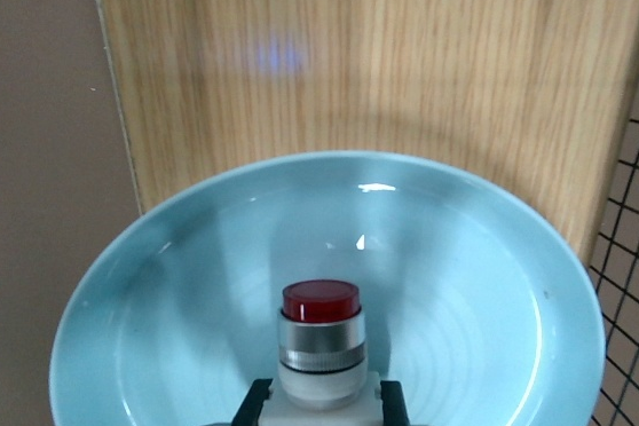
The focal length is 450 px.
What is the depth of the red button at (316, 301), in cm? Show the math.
Actual size ~ 2.2 cm
Edge pixels: (283, 301), (359, 301)
Size in the image = 359 - 283 = 76 px
Distance = focal length * actual size / size in the image = 450 * 2.2 / 76 = 13.0 cm
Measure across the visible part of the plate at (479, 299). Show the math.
Actual size ~ 15.8 cm
Edge pixels: (68, 305), (600, 314)
Size in the image = sqrt((600 - 68)**2 + (314 - 305)**2) = 532 px
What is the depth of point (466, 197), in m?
0.130
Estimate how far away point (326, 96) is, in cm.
12.6
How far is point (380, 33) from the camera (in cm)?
12.1
